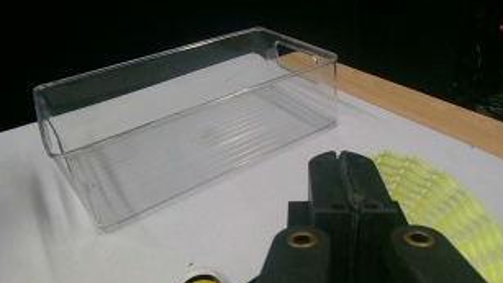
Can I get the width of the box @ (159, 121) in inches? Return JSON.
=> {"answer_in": 9.5}
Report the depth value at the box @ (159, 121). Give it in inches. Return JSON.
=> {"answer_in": 10.5}
